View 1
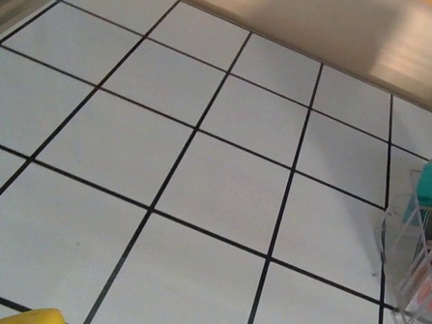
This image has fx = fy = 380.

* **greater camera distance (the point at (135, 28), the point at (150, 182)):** The point at (135, 28)
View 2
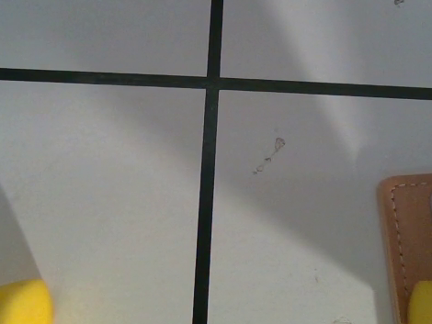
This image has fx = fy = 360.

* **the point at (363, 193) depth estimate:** 0.10 meters
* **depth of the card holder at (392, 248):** 0.10 meters
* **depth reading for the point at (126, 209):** 0.10 meters
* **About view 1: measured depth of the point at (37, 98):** 0.35 meters
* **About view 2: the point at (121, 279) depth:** 0.10 meters
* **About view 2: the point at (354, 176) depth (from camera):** 0.10 meters
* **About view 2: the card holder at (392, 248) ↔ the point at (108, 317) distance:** 0.08 meters
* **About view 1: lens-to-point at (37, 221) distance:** 0.27 meters
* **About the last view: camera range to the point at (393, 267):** 0.09 meters
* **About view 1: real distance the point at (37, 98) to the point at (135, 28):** 0.15 meters
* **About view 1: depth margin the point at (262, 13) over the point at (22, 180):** 0.22 meters
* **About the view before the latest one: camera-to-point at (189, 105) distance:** 0.38 meters
